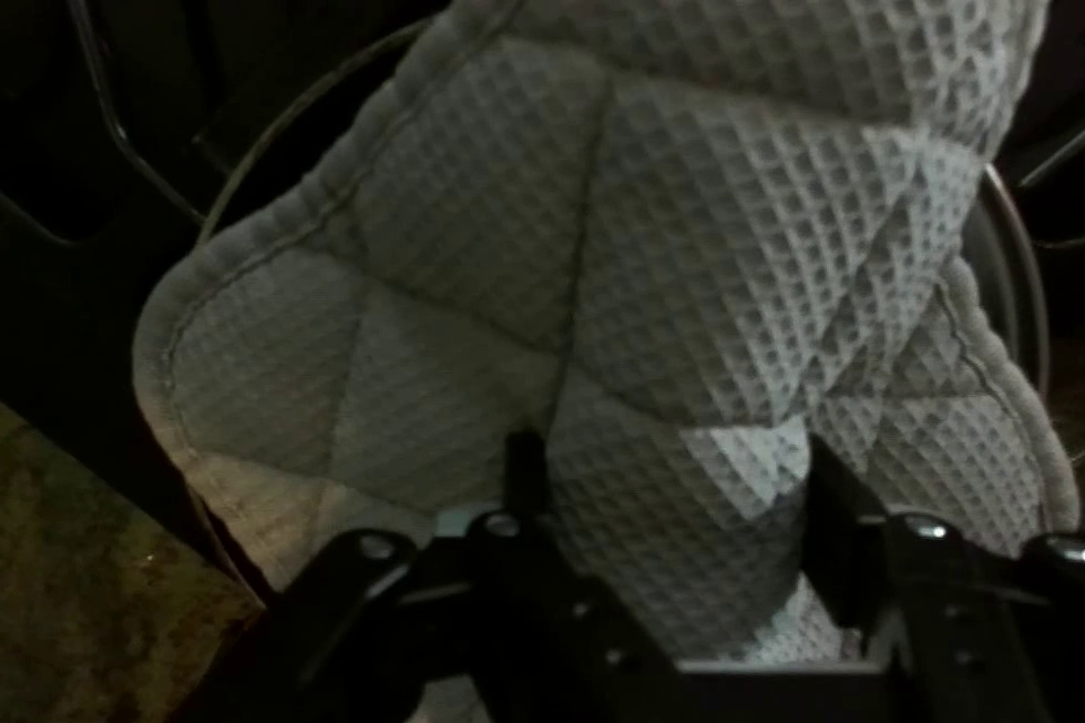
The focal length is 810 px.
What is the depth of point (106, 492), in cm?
32.0
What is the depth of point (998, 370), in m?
0.161
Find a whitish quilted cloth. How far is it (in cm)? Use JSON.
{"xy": [611, 247], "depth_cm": 13.7}
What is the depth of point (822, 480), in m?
0.145
